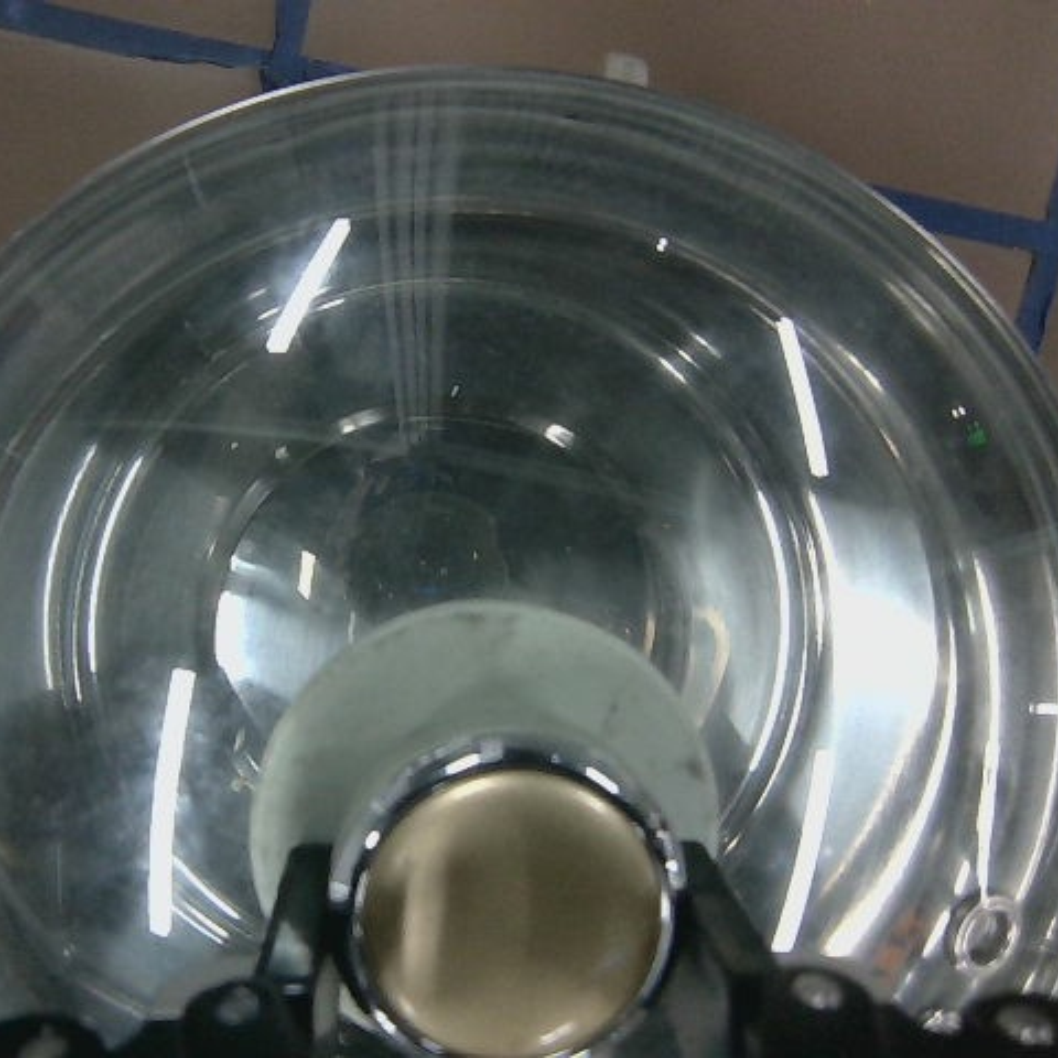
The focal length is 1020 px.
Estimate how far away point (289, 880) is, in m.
0.142
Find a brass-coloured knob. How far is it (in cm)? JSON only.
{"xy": [508, 904], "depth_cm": 13.7}
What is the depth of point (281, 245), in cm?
20.4
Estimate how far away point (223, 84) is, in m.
0.297
